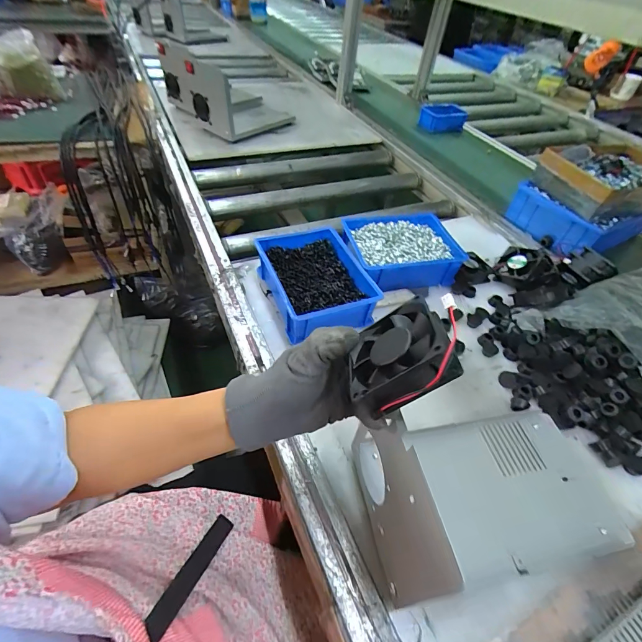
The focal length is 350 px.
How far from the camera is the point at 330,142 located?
1.056 metres

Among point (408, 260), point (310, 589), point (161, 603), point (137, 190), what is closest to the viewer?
point (161, 603)

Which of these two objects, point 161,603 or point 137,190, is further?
point 137,190

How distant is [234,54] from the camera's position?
1458mm

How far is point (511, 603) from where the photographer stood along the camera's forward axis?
33.5 centimetres

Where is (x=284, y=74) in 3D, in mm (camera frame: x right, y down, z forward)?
(-157, -1064, 1520)

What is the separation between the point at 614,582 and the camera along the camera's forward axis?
353 mm

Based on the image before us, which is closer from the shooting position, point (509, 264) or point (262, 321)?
point (262, 321)

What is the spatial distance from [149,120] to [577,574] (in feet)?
4.053

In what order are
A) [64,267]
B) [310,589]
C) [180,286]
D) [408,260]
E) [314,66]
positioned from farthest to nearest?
[314,66], [180,286], [64,267], [408,260], [310,589]

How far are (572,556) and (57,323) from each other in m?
1.168

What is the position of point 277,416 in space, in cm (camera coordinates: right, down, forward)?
(-3.5, 7.6, 28.1)

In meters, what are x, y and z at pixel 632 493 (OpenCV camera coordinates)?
(0.368, 0.204, 0.416)

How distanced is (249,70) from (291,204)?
98.2cm

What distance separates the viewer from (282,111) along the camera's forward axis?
1.141 m

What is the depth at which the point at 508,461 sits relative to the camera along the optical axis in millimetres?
414

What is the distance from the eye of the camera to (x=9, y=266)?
115.1 centimetres

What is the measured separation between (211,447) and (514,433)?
362 millimetres

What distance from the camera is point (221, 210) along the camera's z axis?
31.63 inches

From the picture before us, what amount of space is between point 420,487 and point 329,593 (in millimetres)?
132

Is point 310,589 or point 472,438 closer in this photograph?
point 472,438

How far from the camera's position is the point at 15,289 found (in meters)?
1.122

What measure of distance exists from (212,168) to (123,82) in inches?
19.82
